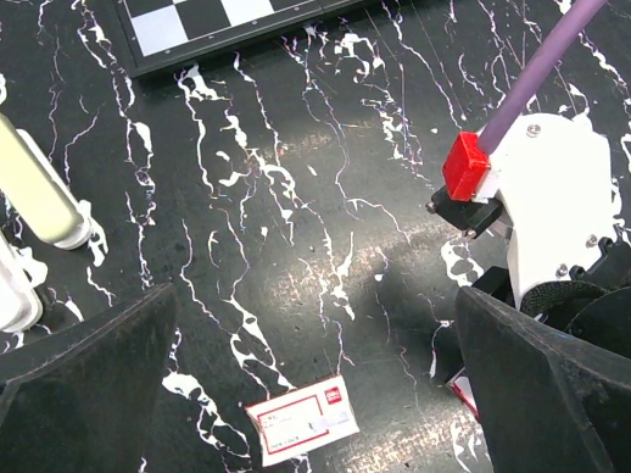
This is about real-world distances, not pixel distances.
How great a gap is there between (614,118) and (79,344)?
1.391 ft

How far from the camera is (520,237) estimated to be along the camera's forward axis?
0.611ft

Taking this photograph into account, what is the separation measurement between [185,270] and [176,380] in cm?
7.8

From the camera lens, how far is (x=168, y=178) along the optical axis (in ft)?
1.193

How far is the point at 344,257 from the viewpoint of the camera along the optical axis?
1.153 ft

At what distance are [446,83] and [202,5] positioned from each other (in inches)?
8.02

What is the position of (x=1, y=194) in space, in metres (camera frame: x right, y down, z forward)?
(-0.236, -0.032, 0.359)

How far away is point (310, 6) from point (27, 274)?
29.5cm

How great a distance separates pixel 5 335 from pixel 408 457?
0.293m

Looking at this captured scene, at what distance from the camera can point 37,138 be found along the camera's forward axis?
0.370 metres

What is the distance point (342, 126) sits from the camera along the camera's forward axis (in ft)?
1.234

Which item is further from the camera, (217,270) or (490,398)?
(217,270)

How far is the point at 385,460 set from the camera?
31.9 centimetres

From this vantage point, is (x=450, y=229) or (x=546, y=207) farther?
(x=450, y=229)

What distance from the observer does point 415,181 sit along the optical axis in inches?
14.43

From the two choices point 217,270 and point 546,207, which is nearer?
point 546,207

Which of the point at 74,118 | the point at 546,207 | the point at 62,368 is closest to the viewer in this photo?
the point at 62,368

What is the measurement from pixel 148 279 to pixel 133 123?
0.408ft

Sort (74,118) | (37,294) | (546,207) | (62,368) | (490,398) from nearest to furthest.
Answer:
(62,368)
(490,398)
(546,207)
(37,294)
(74,118)

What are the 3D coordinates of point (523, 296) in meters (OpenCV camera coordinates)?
(0.085, 0.025, 0.193)

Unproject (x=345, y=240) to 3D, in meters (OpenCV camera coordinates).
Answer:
(0.022, 0.003, 0.354)

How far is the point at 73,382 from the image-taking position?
3.49 inches

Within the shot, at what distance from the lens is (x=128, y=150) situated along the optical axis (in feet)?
1.209
